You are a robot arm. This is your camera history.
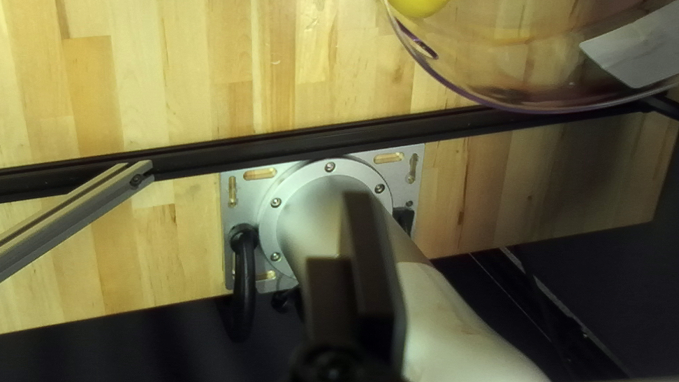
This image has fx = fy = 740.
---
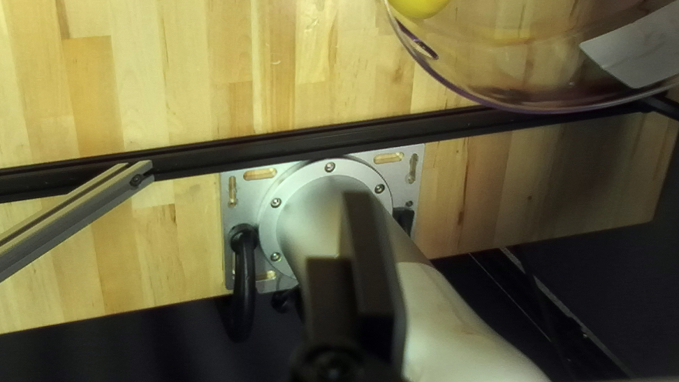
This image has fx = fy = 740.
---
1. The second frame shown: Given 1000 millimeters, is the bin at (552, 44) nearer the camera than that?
Yes.
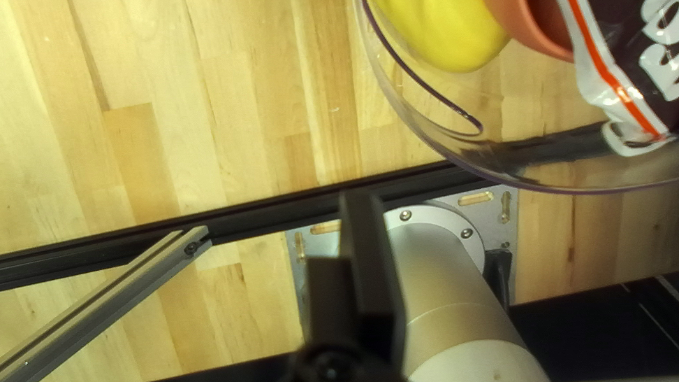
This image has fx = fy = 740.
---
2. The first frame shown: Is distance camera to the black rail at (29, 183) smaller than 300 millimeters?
No.
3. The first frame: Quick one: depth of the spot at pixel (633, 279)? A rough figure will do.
The image puts the spot at pixel (633, 279) at a depth of 845 millimeters.
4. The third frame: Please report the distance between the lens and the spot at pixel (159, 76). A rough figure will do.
The spot at pixel (159, 76) appears at a camera distance of 503 millimeters.
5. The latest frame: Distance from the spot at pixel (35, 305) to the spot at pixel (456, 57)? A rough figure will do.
Measured in 3D, the distance from the spot at pixel (456, 57) to the spot at pixel (35, 305) is 387 millimeters.
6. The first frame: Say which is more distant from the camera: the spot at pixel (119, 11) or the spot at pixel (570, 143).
Of the spot at pixel (119, 11) and the spot at pixel (570, 143), the camera is farther from the spot at pixel (570, 143).
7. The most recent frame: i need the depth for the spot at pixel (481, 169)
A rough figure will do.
From the look of it, the spot at pixel (481, 169) is 327 millimeters from the camera.
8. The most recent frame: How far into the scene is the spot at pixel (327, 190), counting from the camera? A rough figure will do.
The spot at pixel (327, 190) has a depth from the camera of 574 millimeters.
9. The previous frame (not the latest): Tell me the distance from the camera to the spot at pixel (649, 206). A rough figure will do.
The camera sees the spot at pixel (649, 206) at a depth of 815 millimeters.
